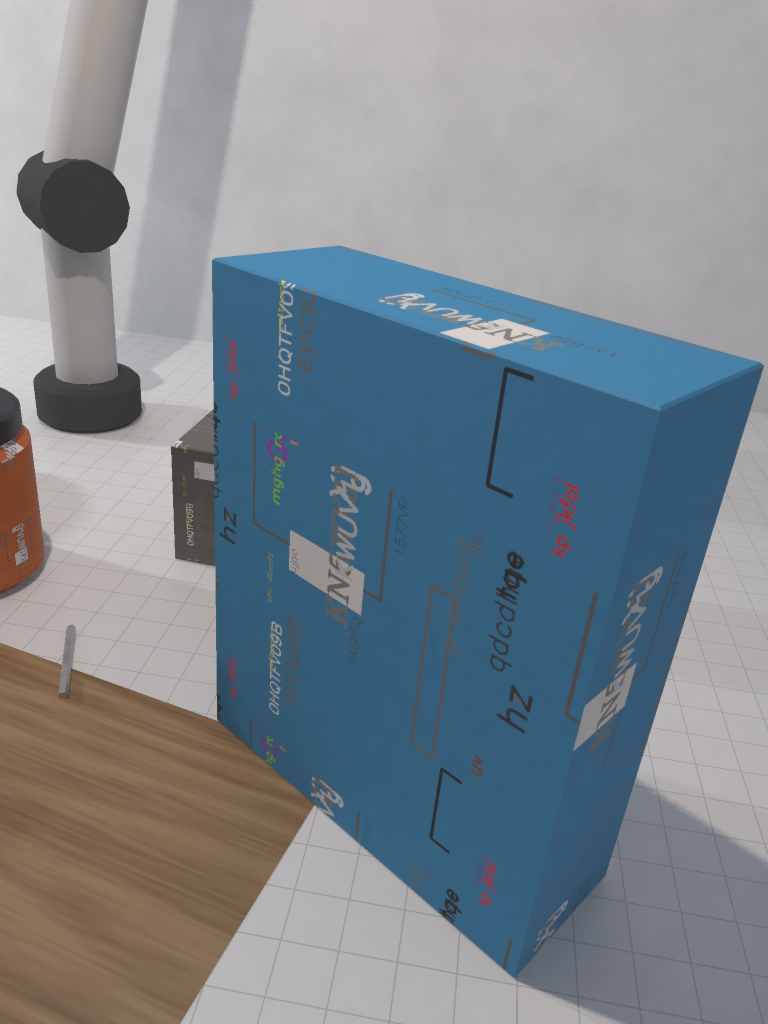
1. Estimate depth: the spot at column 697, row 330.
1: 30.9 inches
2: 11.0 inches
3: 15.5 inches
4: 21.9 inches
1
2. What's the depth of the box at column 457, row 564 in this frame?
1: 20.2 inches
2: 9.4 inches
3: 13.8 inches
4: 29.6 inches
2
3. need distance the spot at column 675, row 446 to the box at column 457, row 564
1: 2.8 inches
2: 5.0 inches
1
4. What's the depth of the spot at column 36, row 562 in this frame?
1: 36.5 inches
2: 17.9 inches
2
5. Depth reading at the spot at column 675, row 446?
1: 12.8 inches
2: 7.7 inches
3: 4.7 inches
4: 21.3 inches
2
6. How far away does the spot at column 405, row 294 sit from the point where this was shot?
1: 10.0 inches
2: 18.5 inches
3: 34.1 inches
1
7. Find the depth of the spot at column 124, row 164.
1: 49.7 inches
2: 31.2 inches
2
